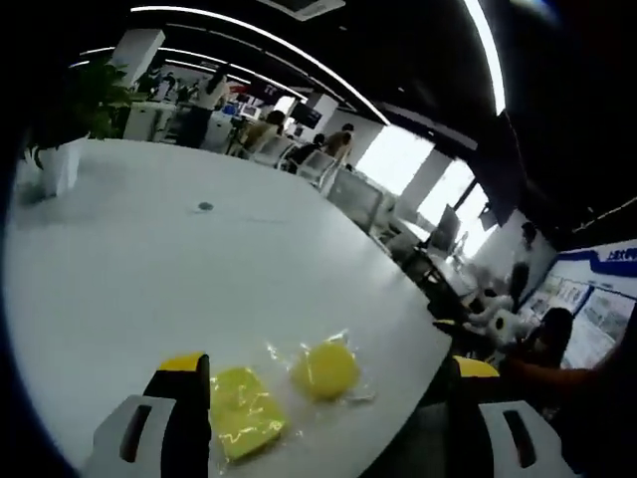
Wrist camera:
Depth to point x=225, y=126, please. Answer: Roughly 2.23 metres
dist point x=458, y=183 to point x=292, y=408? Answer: Roughly 4.43 metres
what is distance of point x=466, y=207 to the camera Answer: Roughly 3.09 metres
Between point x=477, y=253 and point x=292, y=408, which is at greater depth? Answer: Point x=477, y=253
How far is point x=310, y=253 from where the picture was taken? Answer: Roughly 0.53 metres
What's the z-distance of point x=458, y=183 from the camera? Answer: Roughly 3.41 metres
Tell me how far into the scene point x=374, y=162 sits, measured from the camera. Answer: Roughly 4.45 metres
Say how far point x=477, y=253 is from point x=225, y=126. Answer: Roughly 4.54 metres
